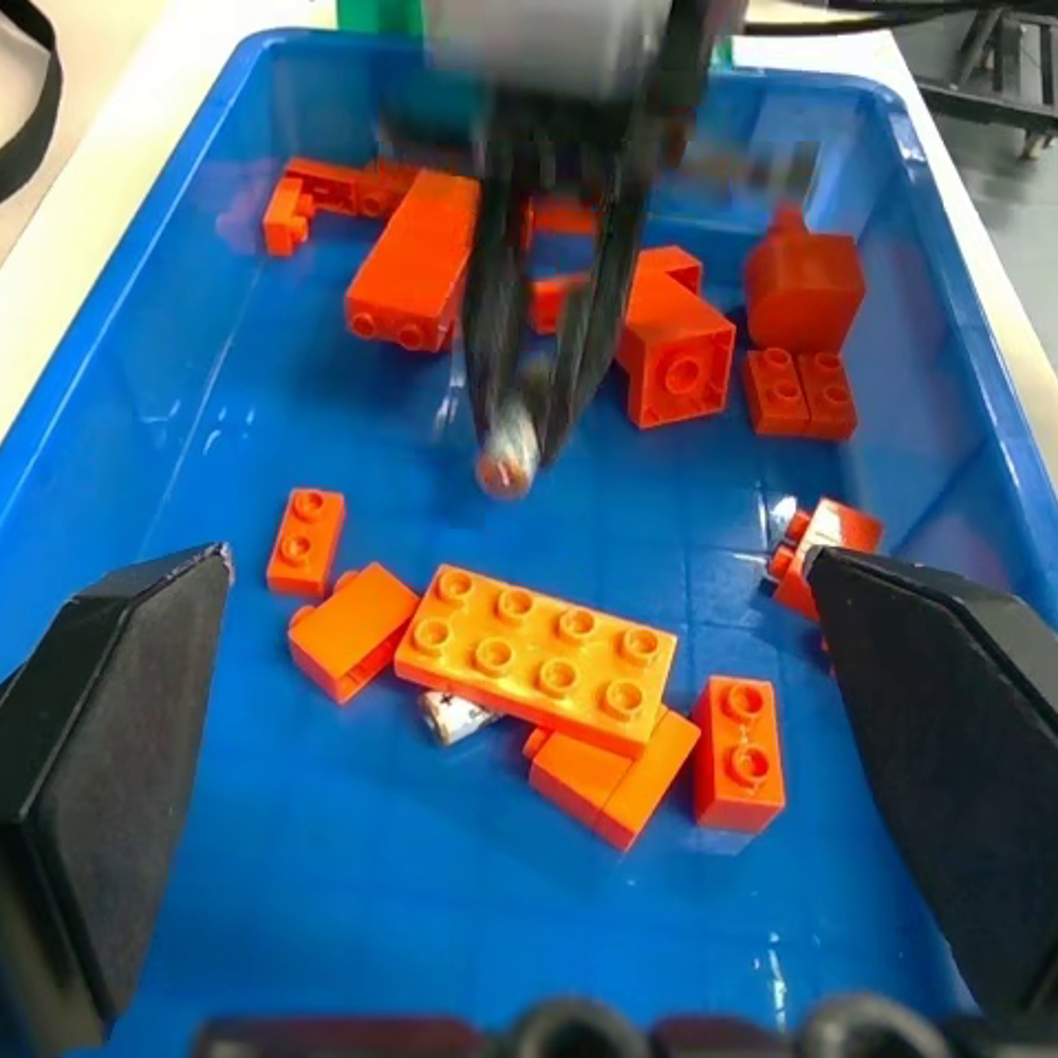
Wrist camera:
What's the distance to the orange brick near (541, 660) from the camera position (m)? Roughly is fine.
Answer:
0.19 m
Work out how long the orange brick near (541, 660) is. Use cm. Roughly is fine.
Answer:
6 cm
